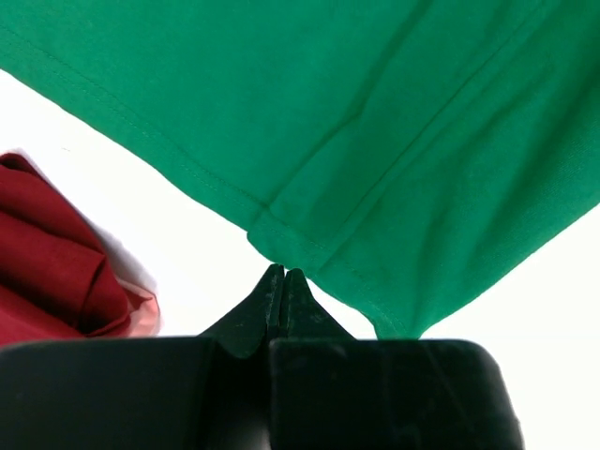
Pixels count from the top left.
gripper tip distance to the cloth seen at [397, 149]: 67 mm
